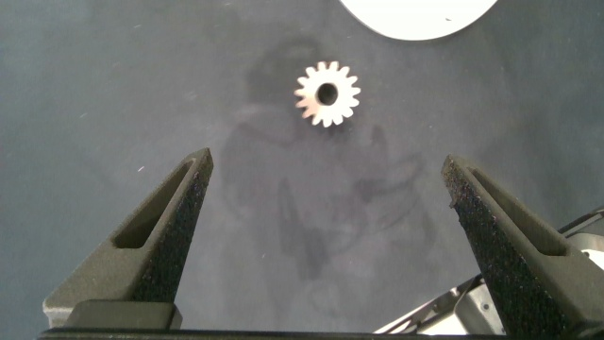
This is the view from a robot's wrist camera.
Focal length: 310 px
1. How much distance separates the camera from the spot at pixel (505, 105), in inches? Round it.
The spot at pixel (505, 105) has a depth from the camera of 9 inches.
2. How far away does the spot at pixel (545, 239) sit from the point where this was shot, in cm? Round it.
Along the camera's viewing axis, the spot at pixel (545, 239) is 8 centimetres out.
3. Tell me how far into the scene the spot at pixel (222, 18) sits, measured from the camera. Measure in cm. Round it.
From the viewpoint of this photo, the spot at pixel (222, 18) is 20 centimetres away.
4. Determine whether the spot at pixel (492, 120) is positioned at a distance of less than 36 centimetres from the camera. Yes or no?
Yes
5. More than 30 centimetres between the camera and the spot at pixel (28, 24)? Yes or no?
No
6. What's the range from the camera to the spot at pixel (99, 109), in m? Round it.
The distance from the camera to the spot at pixel (99, 109) is 0.22 metres.
